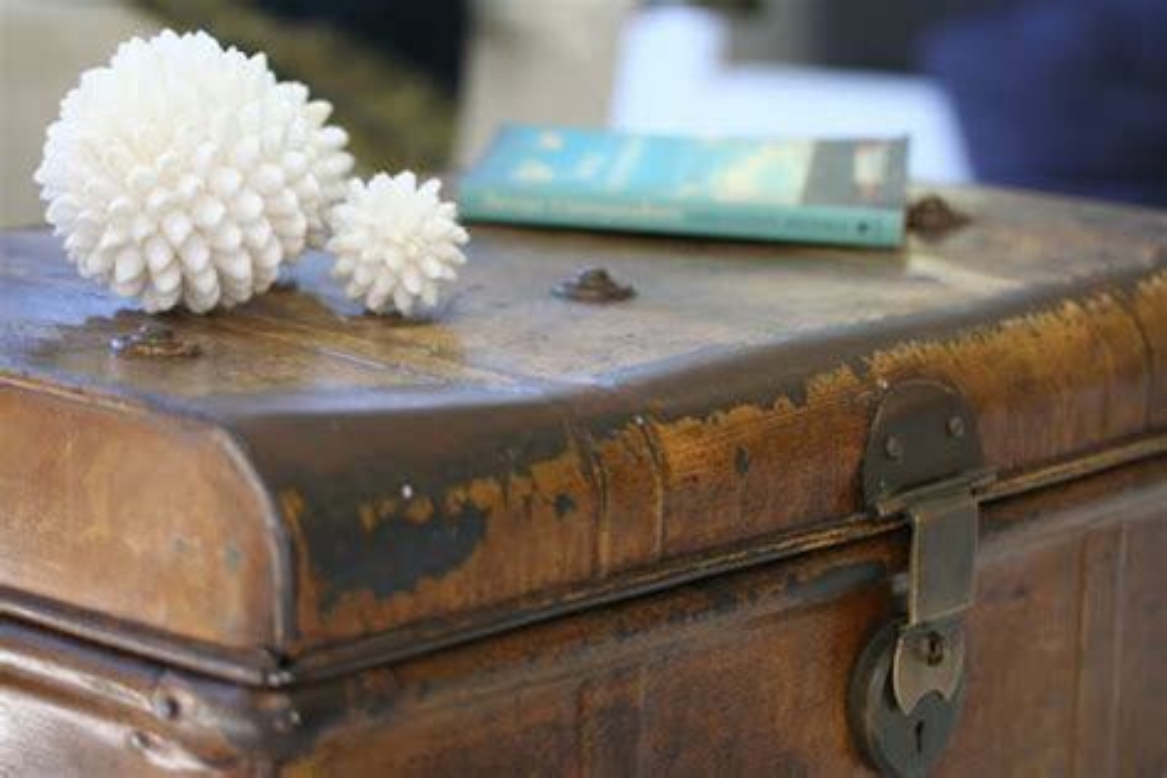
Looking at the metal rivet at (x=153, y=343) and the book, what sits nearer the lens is the metal rivet.
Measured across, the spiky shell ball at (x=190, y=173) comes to 0.4 feet.
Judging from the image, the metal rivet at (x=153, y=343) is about 0.1 feet long.
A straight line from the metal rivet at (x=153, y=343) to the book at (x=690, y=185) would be 1.5 feet long.
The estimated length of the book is 0.7 feet.
